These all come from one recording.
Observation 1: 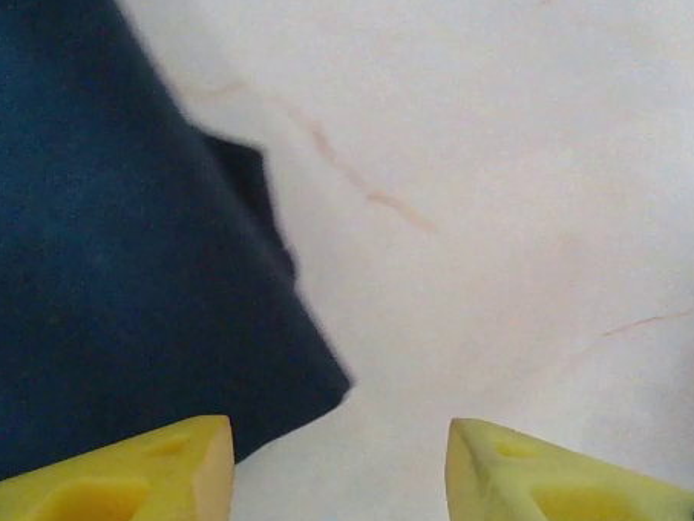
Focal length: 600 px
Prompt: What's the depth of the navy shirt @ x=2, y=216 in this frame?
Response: 13.0 cm.

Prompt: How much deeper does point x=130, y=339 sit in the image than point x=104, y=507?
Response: 6.2 cm.

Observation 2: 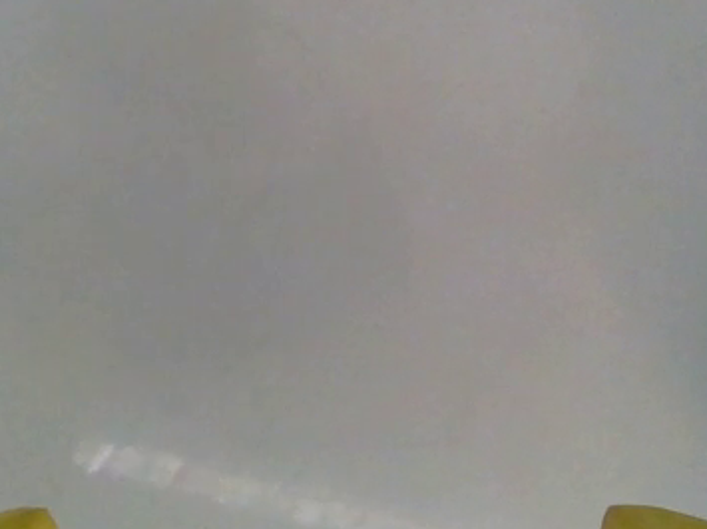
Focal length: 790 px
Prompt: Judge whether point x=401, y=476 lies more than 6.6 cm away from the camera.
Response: Yes.

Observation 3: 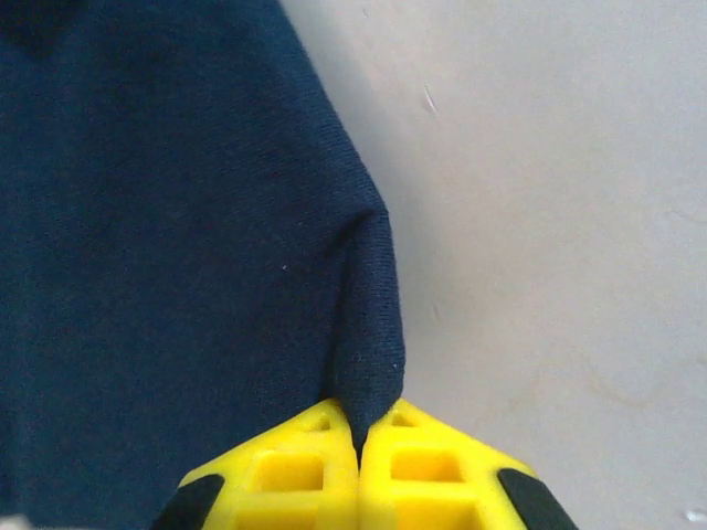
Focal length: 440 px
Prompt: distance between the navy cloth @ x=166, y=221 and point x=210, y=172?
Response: 2.1 cm.

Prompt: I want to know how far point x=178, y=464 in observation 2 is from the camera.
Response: 13.7 cm.

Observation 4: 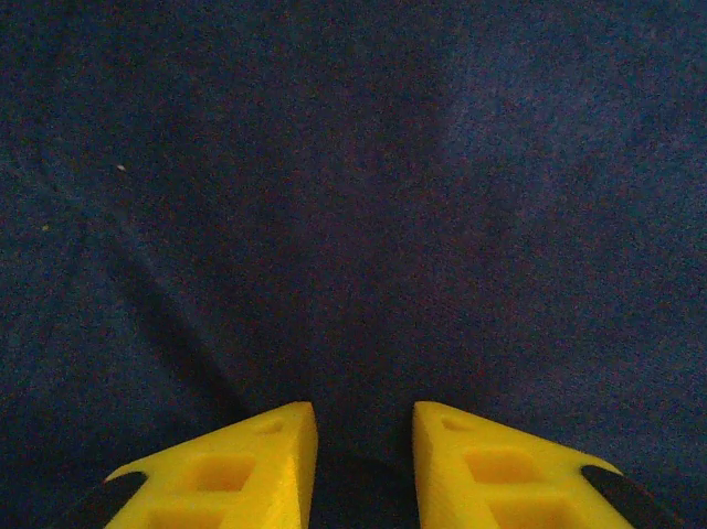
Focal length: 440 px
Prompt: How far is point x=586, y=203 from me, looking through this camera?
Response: 8.1 cm.

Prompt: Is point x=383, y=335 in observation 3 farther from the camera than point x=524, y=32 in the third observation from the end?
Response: No.

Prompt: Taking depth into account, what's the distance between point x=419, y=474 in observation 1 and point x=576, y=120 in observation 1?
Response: 12.3 cm.

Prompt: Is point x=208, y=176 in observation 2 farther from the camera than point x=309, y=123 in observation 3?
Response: Yes.

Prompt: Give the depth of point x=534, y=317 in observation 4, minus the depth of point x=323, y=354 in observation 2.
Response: -5.1 cm.

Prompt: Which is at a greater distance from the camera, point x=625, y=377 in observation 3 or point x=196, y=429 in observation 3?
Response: Point x=196, y=429 in observation 3.

